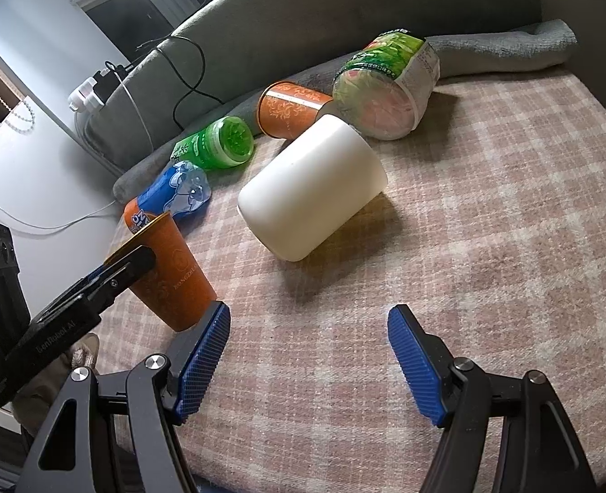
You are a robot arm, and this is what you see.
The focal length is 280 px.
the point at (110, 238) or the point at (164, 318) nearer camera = the point at (164, 318)
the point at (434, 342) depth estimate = 83 mm
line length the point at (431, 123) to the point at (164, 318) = 295 mm
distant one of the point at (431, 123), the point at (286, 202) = the point at (431, 123)
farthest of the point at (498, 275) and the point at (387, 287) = the point at (387, 287)
